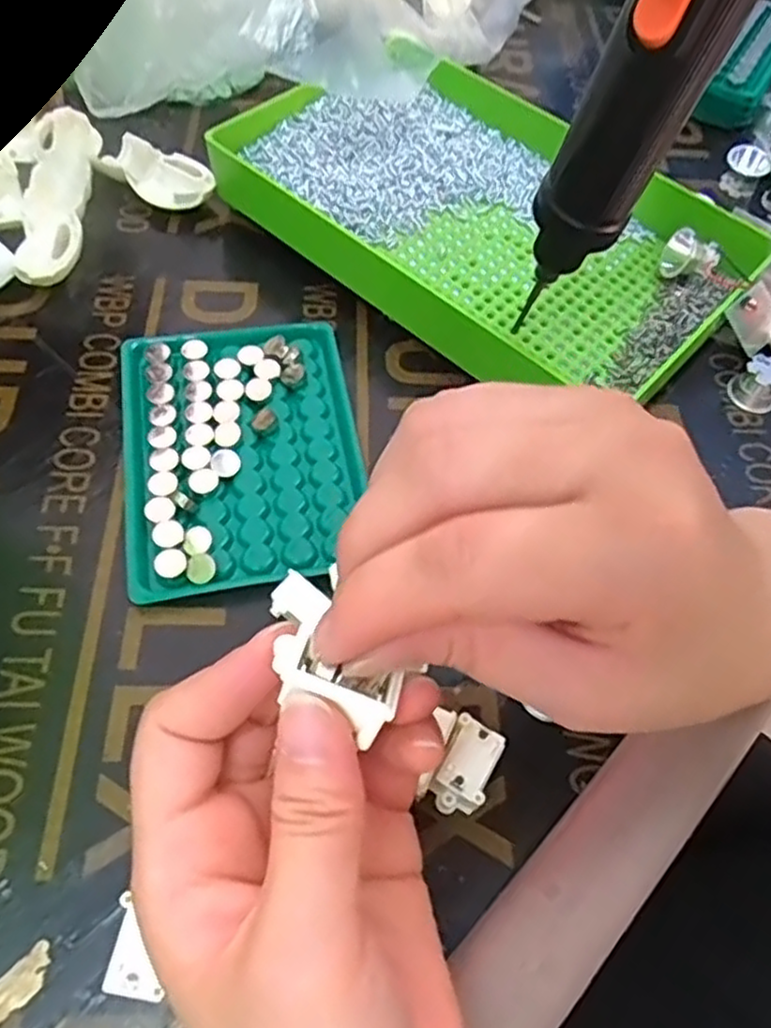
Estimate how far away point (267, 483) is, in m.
0.299
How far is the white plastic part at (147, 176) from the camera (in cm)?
38.4
